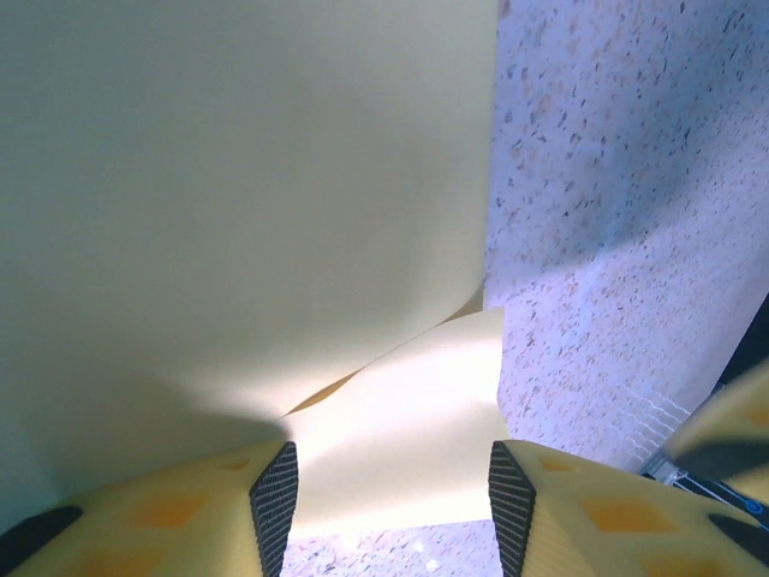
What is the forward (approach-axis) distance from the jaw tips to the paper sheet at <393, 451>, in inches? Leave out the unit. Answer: 0.7
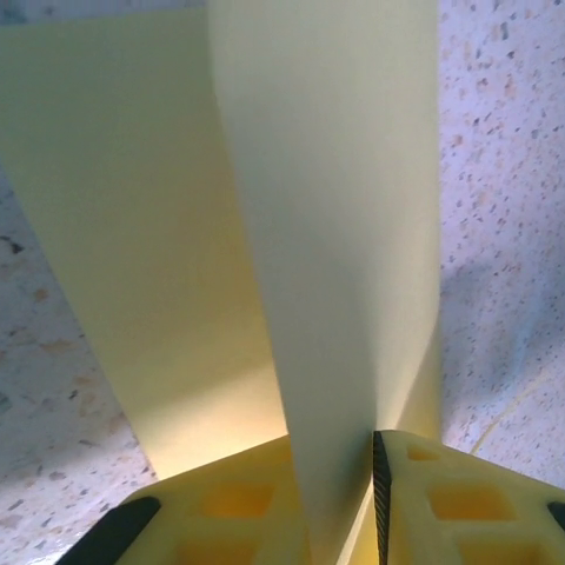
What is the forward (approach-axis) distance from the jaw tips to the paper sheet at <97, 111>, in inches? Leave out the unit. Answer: 0.2
